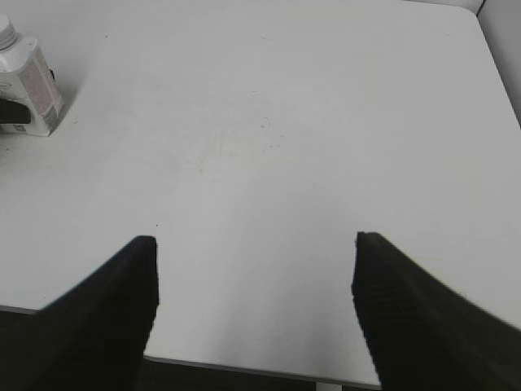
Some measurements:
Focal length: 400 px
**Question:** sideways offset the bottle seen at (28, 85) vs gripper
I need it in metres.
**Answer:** 0.212 m left to line up with the bottle seen at (28, 85).

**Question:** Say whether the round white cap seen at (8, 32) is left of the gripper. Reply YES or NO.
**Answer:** YES.

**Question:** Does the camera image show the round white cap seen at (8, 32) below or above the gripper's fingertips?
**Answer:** In the camera image, the round white cap seen at (8, 32) is above the gripper's fingertips.

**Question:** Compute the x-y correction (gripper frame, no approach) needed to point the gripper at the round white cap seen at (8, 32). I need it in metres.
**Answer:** The sideways and vertical offset from the gripper's axis to the round white cap seen at (8, 32) is 0.218 m left and 0.045 m up.

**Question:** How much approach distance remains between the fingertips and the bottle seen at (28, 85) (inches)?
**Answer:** 11.4 in ahead.

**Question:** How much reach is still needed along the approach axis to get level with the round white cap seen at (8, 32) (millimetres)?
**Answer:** Around 290 mm to go.

